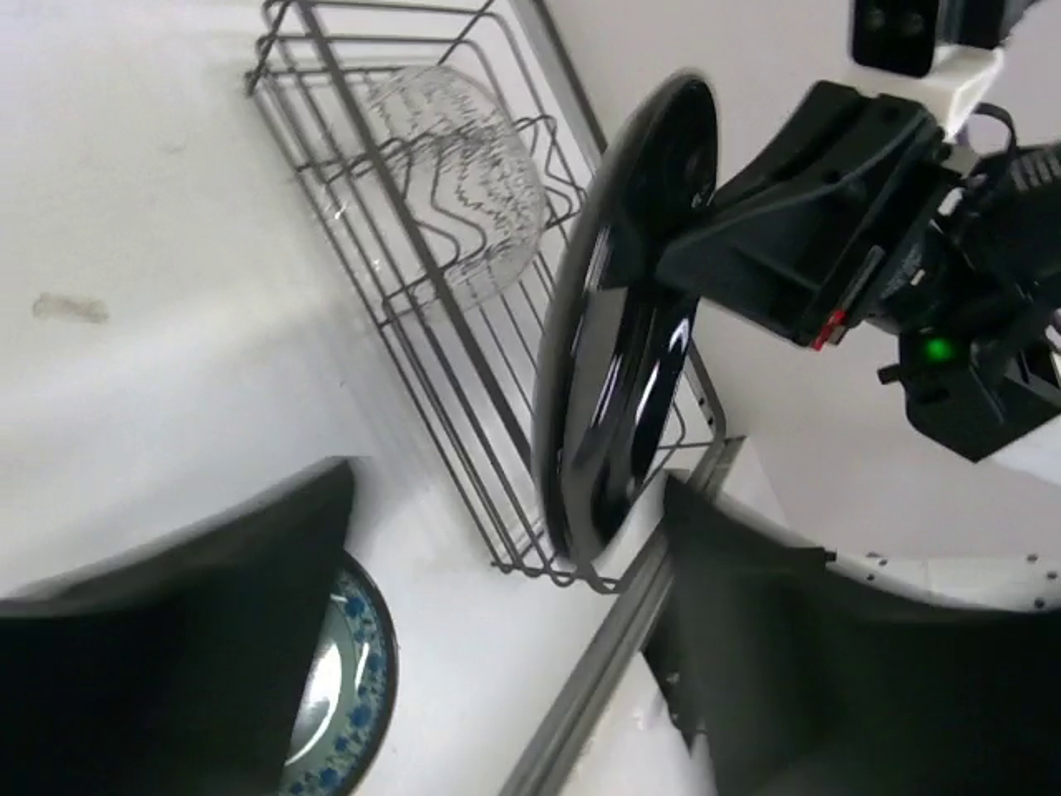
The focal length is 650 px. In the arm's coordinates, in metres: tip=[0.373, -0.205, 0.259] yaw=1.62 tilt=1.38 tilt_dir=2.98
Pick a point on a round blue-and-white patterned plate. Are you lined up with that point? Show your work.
Round blue-and-white patterned plate: at (352, 687)
Spot straight below the gripper: (132, 577)
Gap right in the picture: about 0.126 m
Gap up in the picture: about -0.046 m
Picture right, in the arm's axes = (cos(yaw), sin(yaw)) = (cos(1.62), sin(1.62)) = (-0.049, 0.999)
Picture up, in the arm's axes = (-sin(yaw), cos(yaw)) = (-0.999, -0.049)
Move = gap right * picture right + gap up * picture up = 0.126 * (-0.049, 0.999) + (-0.046) * (-0.999, -0.049) = (0.040, 0.128) m
Target = tip + move = (0.373, -0.205) + (0.040, 0.128) = (0.413, -0.077) m
Distance to move = sqrt(0.040^2 + 0.128^2) = 0.134 m
Lined up (within 0.02 m)? 0.134 >= 0.02, so no
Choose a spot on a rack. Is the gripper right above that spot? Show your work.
Rack: at (448, 385)
Spot straight below the gripper: (132, 577)
Gap right in the picture: about 0.180 m
Gap up in the picture: about 0.162 m
Picture right, in the arm's axes = (cos(yaw), sin(yaw)) = (cos(1.62), sin(1.62)) = (-0.049, 0.999)
Picture up, in the arm's axes = (-sin(yaw), cos(yaw)) = (-0.999, -0.049)
Move = gap right * picture right + gap up * picture up = 0.180 * (-0.049, 0.999) + 0.162 * (-0.999, -0.049) = (-0.171, 0.172) m
Target = tip + move = (0.373, -0.205) + (-0.171, 0.172) = (0.202, -0.033) m
Distance to move = sqrt((-0.171)^2 + 0.172^2) = 0.243 m
Lined up (within 0.02 m)? 0.243 >= 0.02, so no
